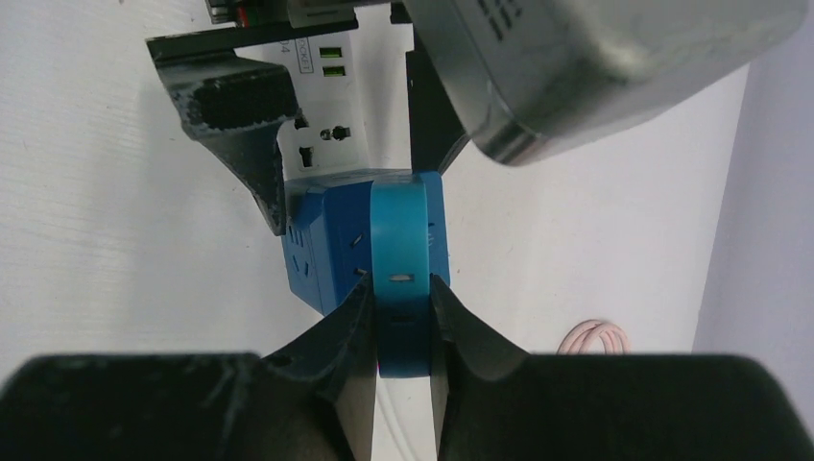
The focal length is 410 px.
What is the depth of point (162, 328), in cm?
21.0
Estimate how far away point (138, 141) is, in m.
0.197
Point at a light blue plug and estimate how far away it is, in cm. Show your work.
Pixel: (398, 240)
Endpoints: (398, 184), (403, 378)
Size in pixels = √((403 - 398)² + (378 - 184)²) = 194 px
Actual size ≈ 6.0 cm
Distance from the camera = focal length × actual size / size in pixels = 410 × 6.0 / 194 = 12.7 cm
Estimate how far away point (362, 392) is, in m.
0.097
